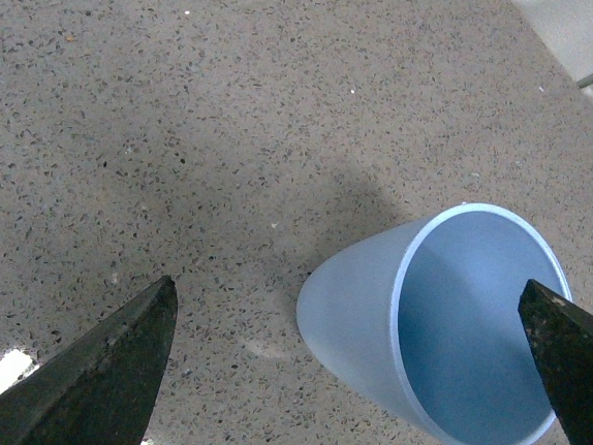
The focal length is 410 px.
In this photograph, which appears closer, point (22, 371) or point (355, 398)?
point (22, 371)

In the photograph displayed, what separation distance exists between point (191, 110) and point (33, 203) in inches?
3.28

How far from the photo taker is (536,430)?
12.5 centimetres

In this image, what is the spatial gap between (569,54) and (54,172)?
1.283 feet

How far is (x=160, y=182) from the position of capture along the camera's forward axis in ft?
0.650

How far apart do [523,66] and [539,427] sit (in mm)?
299

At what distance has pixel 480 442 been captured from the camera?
12.1 centimetres

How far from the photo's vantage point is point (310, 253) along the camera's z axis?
22.3cm

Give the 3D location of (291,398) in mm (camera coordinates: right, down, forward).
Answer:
(-2, 87, 205)

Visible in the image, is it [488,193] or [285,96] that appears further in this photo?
[488,193]

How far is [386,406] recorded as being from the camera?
13.2cm

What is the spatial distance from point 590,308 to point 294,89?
277 millimetres

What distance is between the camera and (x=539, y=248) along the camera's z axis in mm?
141

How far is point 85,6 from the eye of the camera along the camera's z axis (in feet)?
0.654

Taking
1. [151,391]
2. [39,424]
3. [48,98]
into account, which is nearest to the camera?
[39,424]

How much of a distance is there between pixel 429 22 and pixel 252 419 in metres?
0.283

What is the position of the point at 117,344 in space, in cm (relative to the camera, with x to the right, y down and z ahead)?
(-3.3, 2.2, 7.6)

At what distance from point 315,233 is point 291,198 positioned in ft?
0.076

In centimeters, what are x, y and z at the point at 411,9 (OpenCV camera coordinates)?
(8.2, -15.1, 28.8)

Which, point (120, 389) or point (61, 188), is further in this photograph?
point (61, 188)

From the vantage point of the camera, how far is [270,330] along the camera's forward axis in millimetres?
207

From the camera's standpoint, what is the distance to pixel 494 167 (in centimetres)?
29.3

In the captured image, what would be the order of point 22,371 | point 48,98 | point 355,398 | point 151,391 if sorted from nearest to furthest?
point 151,391 < point 22,371 < point 48,98 < point 355,398
